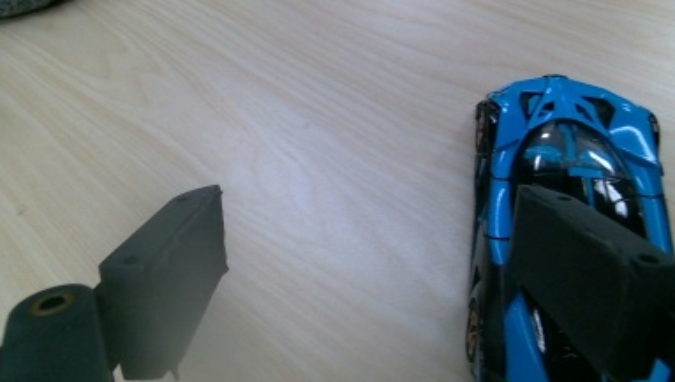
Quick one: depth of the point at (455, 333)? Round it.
15 cm
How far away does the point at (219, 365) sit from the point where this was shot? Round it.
16 cm
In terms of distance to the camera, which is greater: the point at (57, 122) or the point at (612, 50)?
the point at (57, 122)
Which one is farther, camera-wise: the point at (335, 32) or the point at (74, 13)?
the point at (74, 13)
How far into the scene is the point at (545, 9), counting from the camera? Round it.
22 cm
